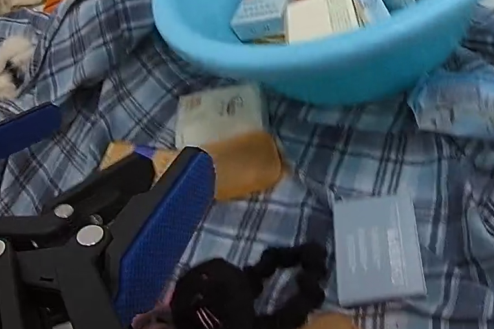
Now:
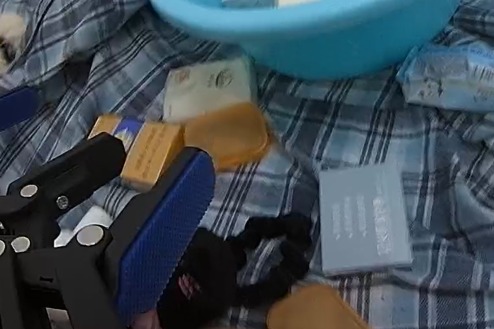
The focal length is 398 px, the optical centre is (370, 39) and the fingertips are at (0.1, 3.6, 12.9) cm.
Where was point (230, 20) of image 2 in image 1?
[241, 56]
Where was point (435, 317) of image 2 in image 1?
out of view
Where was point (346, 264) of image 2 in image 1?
[361, 294]
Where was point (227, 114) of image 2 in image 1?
[239, 142]
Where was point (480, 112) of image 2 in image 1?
[492, 140]
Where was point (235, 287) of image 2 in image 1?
[252, 315]
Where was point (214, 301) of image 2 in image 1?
out of view
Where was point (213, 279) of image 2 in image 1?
[230, 307]
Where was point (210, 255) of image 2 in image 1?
[228, 288]
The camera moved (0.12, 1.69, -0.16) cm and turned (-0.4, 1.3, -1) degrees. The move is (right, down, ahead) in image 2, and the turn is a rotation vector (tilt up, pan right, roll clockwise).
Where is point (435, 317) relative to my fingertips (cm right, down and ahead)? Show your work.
Same point in image 1: out of view, so can't triangulate
Depth by eye ~ 16.3 cm
Right of the camera ~ 3.3 cm
Down from the camera ~ 14.0 cm
Offset = (right, down, depth) - fingertips = (3.3, 14.0, 16.3) - (0.1, 3.6, 12.9) = (3.2, 10.4, 3.4) cm
Between the fingers? no
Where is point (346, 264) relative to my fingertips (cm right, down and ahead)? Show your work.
Same point in image 1: (361, 294)
Lens distortion: too large to triangulate
Depth by eye ~ 17.7 cm
Right of the camera ~ -1.2 cm
Down from the camera ~ 11.3 cm
Offset = (right, down, depth) - fingertips = (-1.2, 11.3, 17.7) - (0.1, 3.6, 12.9) = (-1.3, 7.7, 4.8) cm
Between the fingers? no
